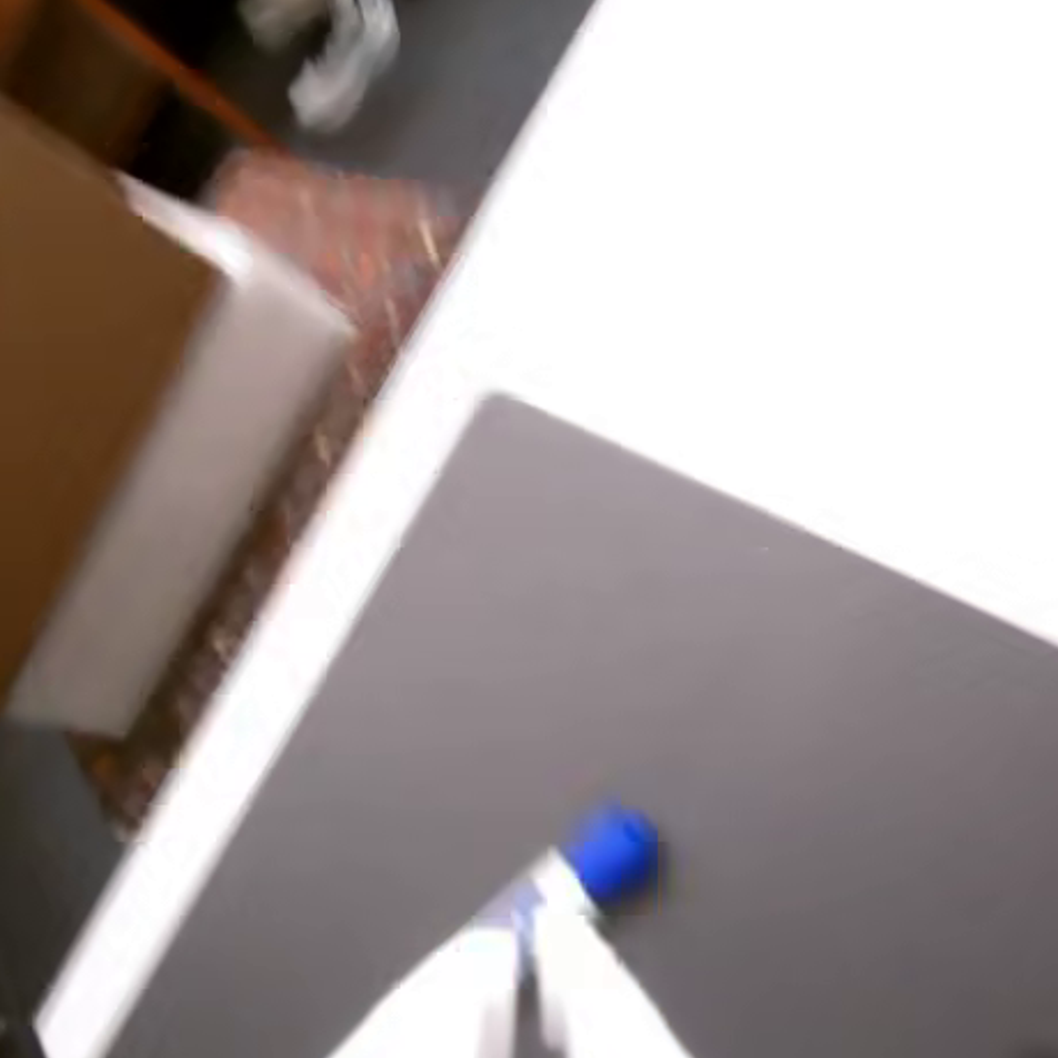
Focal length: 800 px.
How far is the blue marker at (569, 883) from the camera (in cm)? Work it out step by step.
True span ≈ 2.5 cm
Opposite edges: (546, 856), (597, 915)
Span in the image = √((597 - 546)² + (915 - 856)²) = 78 px
Depth = focal length · true span / span in the image = 800 · 2.5 / 78 = 25.6 cm
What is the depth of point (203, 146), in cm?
188.7
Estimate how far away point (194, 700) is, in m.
0.780
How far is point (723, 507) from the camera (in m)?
0.272
